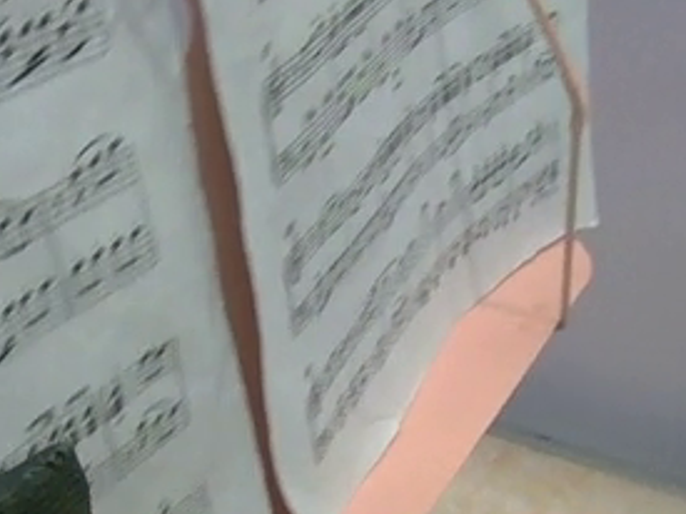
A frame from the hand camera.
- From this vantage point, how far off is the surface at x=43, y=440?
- 20.0 cm
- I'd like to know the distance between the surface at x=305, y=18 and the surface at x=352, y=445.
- 12.1 cm
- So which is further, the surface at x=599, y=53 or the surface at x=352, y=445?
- the surface at x=599, y=53
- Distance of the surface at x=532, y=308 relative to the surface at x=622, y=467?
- 61.9 cm
